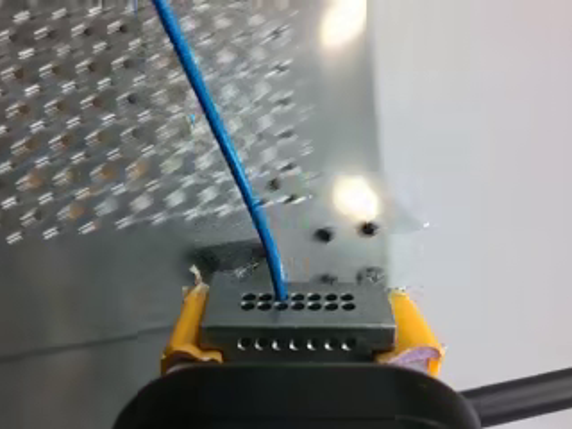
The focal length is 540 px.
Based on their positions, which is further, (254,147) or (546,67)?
(546,67)

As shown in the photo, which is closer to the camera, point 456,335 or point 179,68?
point 179,68

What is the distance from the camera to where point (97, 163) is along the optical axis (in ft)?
1.041

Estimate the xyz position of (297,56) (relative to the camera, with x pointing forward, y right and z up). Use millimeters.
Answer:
(333, 7, 97)

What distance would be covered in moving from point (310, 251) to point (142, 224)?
4.11 inches

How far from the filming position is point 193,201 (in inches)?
12.89

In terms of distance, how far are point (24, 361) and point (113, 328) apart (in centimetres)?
5.3

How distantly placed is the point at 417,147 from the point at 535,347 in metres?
0.176

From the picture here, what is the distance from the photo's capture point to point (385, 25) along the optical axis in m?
0.350

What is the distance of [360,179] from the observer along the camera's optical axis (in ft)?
1.129

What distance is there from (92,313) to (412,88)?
0.812 ft

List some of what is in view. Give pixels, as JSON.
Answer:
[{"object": "blue cable", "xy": [218, 134]}, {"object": "dark grey connector", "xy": [297, 317]}]

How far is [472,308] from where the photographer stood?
1.251 ft

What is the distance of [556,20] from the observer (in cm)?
36.8

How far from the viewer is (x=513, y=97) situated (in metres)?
0.370

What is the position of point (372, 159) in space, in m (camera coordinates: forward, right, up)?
(0.345, 0.055, 0.035)

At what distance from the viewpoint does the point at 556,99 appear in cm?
37.4

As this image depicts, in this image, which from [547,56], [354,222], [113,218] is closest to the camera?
[113,218]
